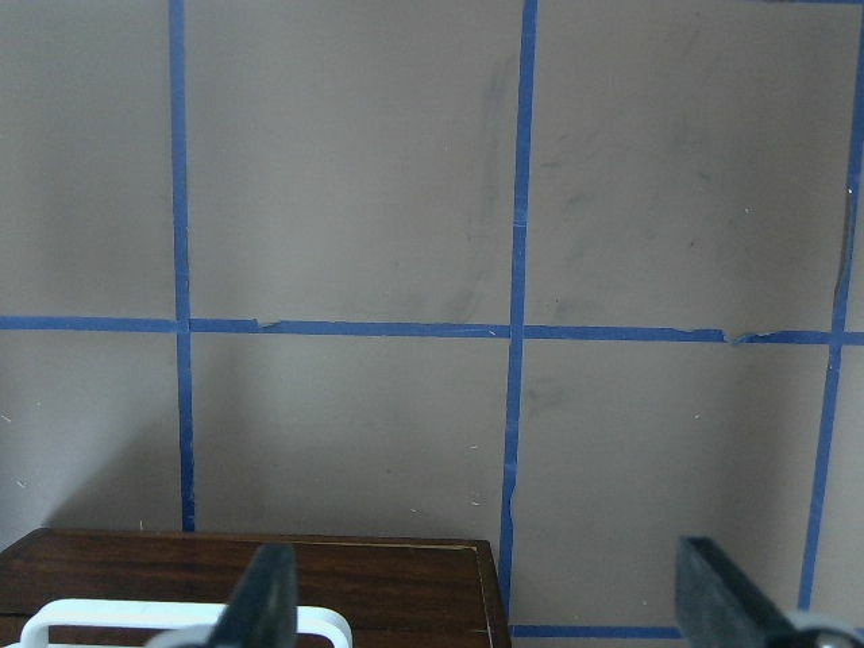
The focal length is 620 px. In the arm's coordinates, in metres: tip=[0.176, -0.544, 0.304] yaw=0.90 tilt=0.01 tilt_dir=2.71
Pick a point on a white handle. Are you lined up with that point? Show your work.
White handle: at (95, 613)
Going straight down, the gripper lands at: (453, 368)
Error right in the image ≈ -0.186 m
Error up in the image ≈ -0.098 m
Image right, in the arm's axes = (cos(yaw), sin(yaw)) = (cos(0.90), sin(0.90)) = (0.622, 0.783)
Image up, in the arm's axes = (-sin(yaw), cos(yaw)) = (-0.783, 0.622)
Move = error right × image right + error up × image up = -0.186 × (0.622, 0.783) + (-0.098) × (-0.783, 0.622) = (-0.039, -0.207) m
New position = tip + move = (0.176, -0.544) + (-0.039, -0.207) = (0.137, -0.751) m
Length of the move = √((-0.039)² + (-0.207)²) = 0.211 m
Lined up (within 0.02 m)? 0.211 ≥ 0.02, so no
